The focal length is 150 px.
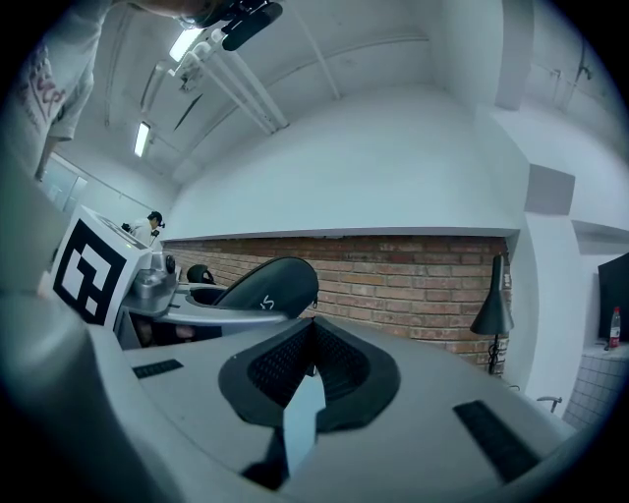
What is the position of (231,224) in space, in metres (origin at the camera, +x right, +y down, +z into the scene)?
(-0.786, -0.212, 1.290)

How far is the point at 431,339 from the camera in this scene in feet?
1.704

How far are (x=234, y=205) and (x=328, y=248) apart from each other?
3.636 ft

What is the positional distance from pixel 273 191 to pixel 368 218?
0.836 meters

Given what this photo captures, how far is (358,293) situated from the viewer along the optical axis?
74.0 centimetres

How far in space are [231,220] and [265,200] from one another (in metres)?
0.431

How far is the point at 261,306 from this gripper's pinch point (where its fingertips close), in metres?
0.049

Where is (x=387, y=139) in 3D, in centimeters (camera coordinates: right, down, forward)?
(52.6, -77.8, 86.8)

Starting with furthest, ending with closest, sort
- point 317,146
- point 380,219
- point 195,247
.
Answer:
point 195,247, point 317,146, point 380,219

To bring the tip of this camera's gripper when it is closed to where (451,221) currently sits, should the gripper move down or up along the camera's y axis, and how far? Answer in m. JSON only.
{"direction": "up", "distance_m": 0.171}

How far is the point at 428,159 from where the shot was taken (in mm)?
686

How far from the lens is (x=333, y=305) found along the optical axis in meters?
0.773

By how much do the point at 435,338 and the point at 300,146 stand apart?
1751mm

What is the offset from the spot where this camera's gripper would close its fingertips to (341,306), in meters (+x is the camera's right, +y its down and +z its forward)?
(0.151, 0.263, 0.648)

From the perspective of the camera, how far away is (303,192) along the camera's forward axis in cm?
102.7

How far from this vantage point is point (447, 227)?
1.793 ft

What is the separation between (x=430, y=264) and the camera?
2.057 ft

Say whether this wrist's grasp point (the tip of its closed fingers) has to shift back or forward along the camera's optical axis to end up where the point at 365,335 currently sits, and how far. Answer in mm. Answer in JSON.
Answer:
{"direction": "back", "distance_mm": 28}

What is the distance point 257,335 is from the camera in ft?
0.243

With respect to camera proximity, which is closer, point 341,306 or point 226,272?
point 341,306

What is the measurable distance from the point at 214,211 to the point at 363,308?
1832mm

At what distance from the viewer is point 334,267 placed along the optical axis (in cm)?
84.2

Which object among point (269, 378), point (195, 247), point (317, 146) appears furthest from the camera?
point (195, 247)

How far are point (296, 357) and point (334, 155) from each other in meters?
1.231

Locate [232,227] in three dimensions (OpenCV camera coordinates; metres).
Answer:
(-0.759, -0.180, 1.266)

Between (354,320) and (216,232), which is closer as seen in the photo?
(354,320)
